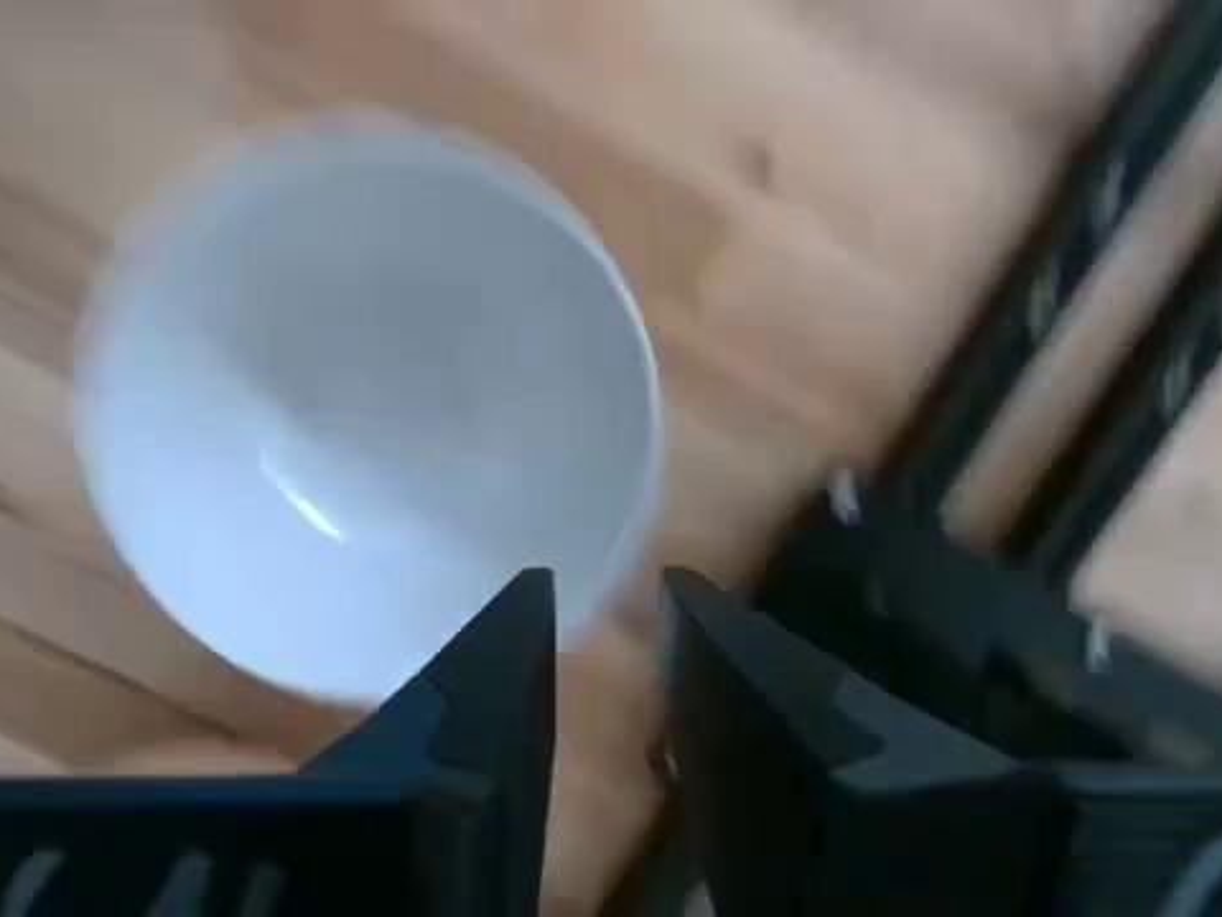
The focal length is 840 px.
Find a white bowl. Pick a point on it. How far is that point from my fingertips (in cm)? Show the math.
Where the fingertips would meet: pixel (616, 603), depth ≈ 10.9 cm
White bowl: pixel (372, 421), depth ≈ 28.5 cm
Ahead = object depth - fingertip depth = 28.5 - 10.9 = 17.6 cm
Right of the fingertips ≈ -6.6 cm
Down from the fingertips ≈ -3.2 cm
Straight-line distance = √(ahead² + right² + down²) = √(17.6² + (-6.6)² + (-3.2)²) = 19.1 cm
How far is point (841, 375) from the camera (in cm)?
29.4
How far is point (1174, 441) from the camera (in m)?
0.29
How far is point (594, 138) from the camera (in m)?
0.28
